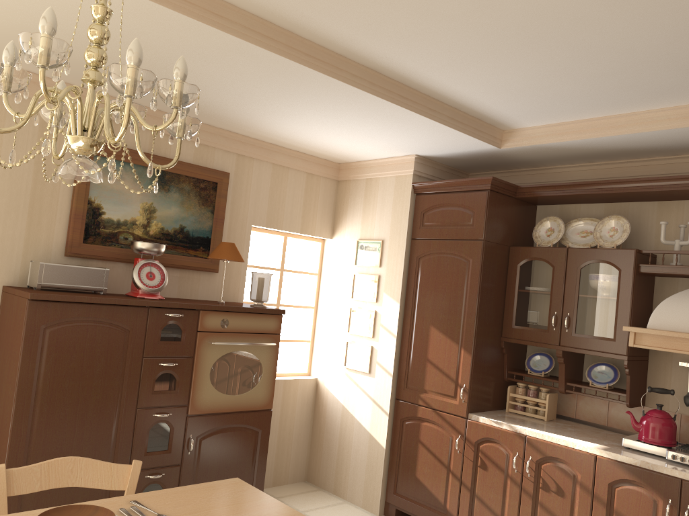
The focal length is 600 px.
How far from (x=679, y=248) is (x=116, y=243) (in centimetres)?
323

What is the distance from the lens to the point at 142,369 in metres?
3.21

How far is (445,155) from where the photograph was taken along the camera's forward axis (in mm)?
4078

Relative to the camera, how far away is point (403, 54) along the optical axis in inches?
106

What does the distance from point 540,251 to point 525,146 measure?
2.18 ft

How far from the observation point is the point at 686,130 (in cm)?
301

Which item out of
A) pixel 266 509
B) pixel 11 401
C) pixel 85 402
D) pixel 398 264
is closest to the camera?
pixel 266 509

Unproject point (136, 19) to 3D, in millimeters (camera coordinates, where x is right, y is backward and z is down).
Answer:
(-823, -2365, -948)

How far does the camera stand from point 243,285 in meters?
4.19

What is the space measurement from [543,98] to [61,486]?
9.01 feet

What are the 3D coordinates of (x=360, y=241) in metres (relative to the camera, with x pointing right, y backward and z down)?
(0.12, -4.49, -0.12)

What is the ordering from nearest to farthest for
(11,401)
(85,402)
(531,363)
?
(11,401) < (85,402) < (531,363)

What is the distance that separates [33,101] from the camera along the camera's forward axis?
1.31m

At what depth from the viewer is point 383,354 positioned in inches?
166

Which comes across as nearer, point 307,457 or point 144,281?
point 144,281

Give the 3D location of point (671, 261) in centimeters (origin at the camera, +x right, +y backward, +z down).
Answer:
(191, -348, 2)

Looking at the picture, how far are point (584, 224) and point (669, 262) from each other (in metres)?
0.53

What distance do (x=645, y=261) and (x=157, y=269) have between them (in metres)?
2.82

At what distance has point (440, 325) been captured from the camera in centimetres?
392

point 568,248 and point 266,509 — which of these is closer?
point 266,509

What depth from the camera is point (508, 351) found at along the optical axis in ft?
12.9

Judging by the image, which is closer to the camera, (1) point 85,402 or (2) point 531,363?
(1) point 85,402

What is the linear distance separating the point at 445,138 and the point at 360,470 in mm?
2380
